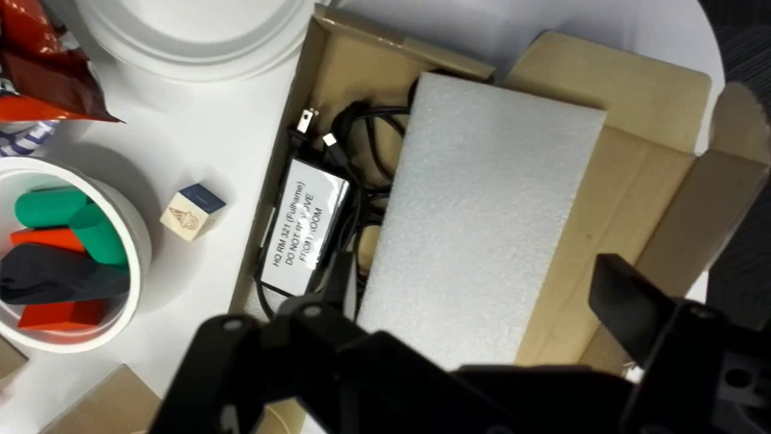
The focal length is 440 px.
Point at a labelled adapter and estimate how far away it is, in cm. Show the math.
Pixel: (304, 229)
Endpoints: (279, 197), (340, 212)
Size in pixels = √((340 − 279)² + (212 − 197)²) = 63 px
True size ≈ 4.6 cm
Distance = focal length × true size ÷ size in pixels = 440 × 4.6 ÷ 63 = 32.1 cm
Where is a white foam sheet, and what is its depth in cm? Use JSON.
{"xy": [482, 211], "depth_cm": 28.0}
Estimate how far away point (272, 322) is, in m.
0.12
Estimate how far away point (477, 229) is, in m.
0.28
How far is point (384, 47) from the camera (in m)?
0.31
